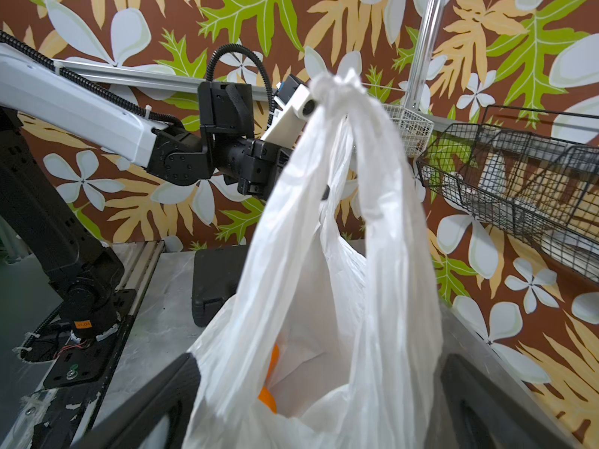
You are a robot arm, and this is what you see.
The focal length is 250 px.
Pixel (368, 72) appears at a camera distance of 69.3 cm.
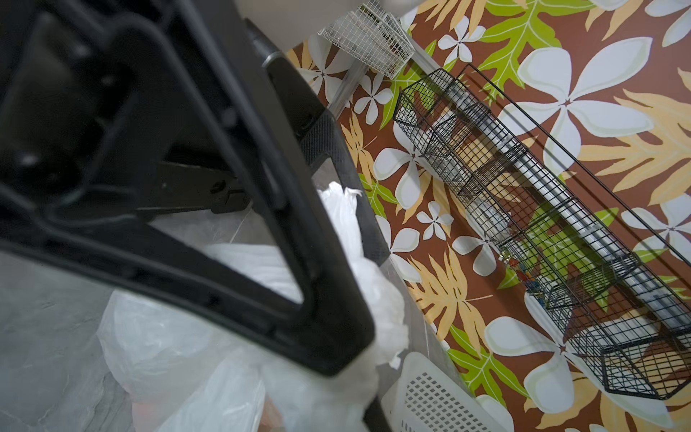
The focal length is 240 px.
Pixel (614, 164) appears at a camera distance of 41.3 cm.
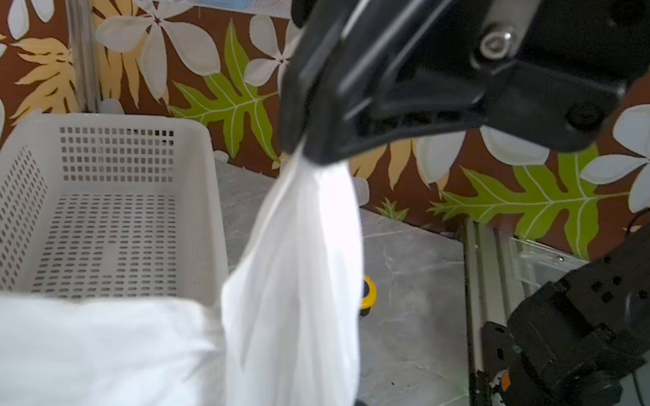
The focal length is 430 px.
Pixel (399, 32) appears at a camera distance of 7.0 cm.
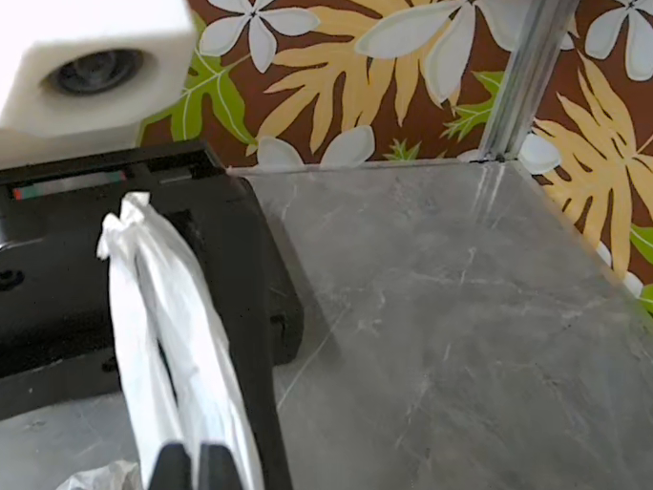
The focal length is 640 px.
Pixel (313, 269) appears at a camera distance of 71.2 cm.
